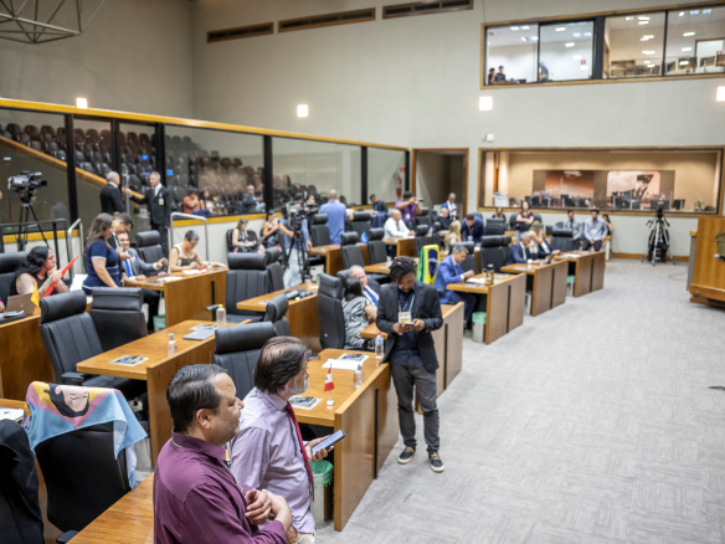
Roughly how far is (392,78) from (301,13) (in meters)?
3.73

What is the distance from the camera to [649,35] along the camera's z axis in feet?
45.7

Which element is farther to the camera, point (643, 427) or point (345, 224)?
point (345, 224)

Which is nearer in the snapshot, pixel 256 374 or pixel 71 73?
pixel 256 374

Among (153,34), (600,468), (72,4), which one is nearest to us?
(600,468)

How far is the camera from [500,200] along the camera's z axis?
15921 millimetres

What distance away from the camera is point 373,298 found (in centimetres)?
578

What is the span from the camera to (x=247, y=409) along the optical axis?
2.25 meters

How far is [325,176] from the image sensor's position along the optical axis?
43.5 feet

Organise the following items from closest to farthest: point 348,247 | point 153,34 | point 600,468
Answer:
point 600,468, point 348,247, point 153,34

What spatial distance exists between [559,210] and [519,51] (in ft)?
14.4

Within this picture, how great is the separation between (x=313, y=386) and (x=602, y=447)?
7.89 ft

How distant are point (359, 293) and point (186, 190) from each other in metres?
5.15

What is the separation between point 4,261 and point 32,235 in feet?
4.35

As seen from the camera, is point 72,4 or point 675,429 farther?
point 72,4

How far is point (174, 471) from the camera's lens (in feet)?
5.16

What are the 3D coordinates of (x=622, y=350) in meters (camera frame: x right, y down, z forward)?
(3.20, 0.97, 6.90)

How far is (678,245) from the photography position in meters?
14.2

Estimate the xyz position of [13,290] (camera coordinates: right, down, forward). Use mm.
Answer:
(-3587, 185, 5766)

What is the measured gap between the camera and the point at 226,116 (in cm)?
1868

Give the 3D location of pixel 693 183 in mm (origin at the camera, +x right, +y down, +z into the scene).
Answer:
(8877, -2382, 15036)

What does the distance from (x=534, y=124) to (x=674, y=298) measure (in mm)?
6860

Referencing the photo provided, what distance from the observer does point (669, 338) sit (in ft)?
24.3
